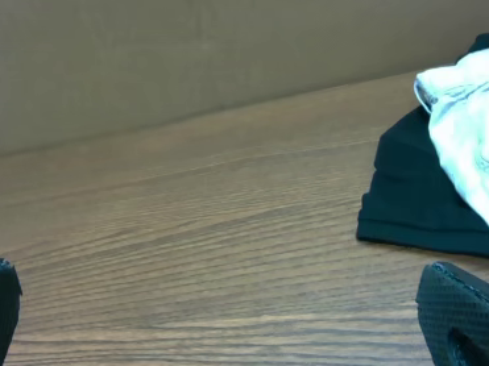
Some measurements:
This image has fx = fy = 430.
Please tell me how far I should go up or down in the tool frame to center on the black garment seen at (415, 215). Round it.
down: 13 centimetres

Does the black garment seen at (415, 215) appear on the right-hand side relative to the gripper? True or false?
true

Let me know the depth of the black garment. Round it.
34 centimetres

